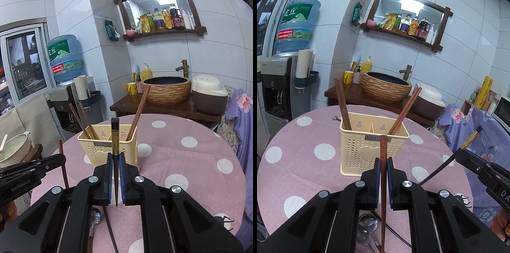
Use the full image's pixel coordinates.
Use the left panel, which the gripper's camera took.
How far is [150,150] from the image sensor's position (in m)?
0.43

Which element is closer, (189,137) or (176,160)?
(176,160)

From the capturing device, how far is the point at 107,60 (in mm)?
809

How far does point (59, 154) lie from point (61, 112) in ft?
3.11

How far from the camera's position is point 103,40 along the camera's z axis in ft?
2.38

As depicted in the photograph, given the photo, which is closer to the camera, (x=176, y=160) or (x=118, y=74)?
(x=176, y=160)

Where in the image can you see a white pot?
(15, 148)

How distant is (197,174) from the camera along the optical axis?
0.29 meters

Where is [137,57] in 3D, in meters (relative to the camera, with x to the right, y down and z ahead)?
(0.121, -0.665, 1.025)

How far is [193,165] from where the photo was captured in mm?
325

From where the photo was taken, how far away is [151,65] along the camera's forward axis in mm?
1008

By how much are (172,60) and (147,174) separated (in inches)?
38.35

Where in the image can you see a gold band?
(115, 148)

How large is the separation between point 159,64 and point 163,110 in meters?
0.54

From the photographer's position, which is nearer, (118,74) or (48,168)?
(48,168)

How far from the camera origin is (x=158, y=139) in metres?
0.47

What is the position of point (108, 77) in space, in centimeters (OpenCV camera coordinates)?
(-13.3, -37.7, 85.7)

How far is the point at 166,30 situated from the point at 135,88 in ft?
1.99

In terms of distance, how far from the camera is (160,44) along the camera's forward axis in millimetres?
852
